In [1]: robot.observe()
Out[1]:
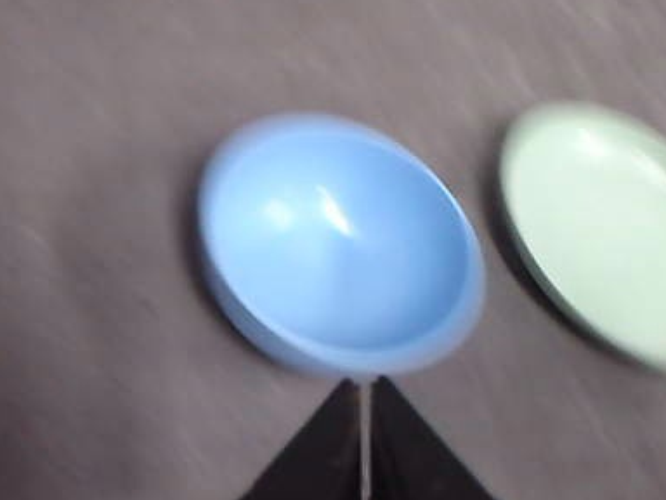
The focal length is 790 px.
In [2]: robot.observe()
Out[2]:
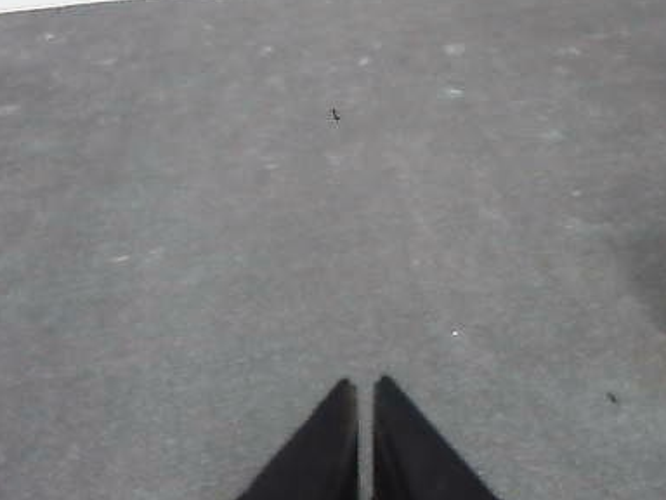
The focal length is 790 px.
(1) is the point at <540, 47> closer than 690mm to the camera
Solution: yes
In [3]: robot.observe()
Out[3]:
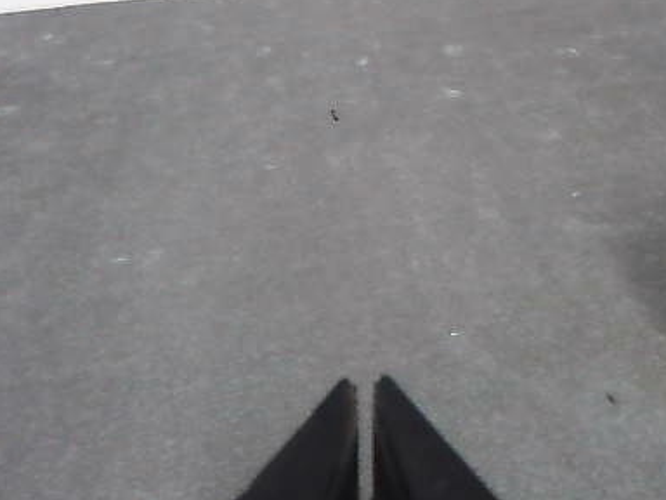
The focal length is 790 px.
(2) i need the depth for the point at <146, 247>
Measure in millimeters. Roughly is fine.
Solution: 373mm
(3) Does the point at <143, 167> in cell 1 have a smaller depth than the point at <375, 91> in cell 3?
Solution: yes
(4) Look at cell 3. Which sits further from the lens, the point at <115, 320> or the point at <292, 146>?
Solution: the point at <292, 146>
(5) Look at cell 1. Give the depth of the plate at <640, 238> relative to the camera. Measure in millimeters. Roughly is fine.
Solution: 521mm
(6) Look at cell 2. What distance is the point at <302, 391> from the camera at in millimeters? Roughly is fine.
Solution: 289mm
